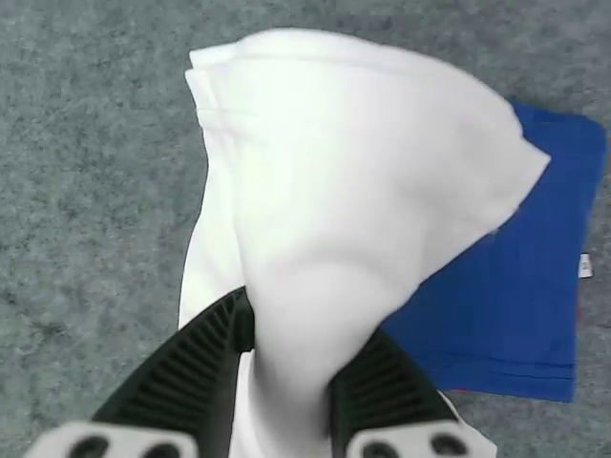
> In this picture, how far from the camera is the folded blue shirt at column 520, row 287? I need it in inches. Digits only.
9.5
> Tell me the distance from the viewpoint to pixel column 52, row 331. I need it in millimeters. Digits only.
264
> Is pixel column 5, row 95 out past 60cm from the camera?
No.
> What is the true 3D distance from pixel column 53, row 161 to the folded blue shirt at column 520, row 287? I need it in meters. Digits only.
0.291
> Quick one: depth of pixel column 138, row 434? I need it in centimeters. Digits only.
7.3
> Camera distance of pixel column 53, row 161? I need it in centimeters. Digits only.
27.2
